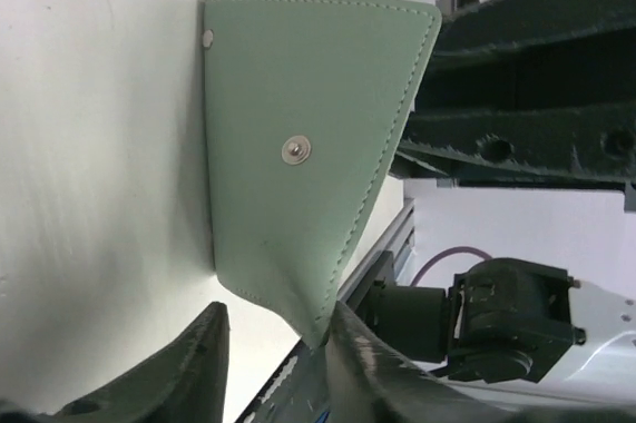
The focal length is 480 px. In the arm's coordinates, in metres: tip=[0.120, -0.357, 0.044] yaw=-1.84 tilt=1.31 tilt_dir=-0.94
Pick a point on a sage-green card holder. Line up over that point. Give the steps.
Sage-green card holder: at (315, 57)
Where the gripper would land: (276, 313)
Error right in the image ≈ 0.003 m
Error up in the image ≈ 0.079 m
Image right, in the arm's axes = (cos(yaw), sin(yaw)) = (cos(-1.84), sin(-1.84)) = (-0.266, -0.964)
Image up, in the arm's axes = (-sin(yaw), cos(yaw)) = (0.964, -0.266)
Move = error right × image right + error up × image up = 0.003 × (-0.266, -0.964) + 0.079 × (0.964, -0.266) = (0.075, -0.024) m
New position = tip + move = (0.120, -0.357) + (0.075, -0.024) = (0.195, -0.381) m
Distance to move = √(0.075² + (-0.024)²) = 0.079 m
Lined up already (within 0.02 m)? 0.079 ≥ 0.02, so no
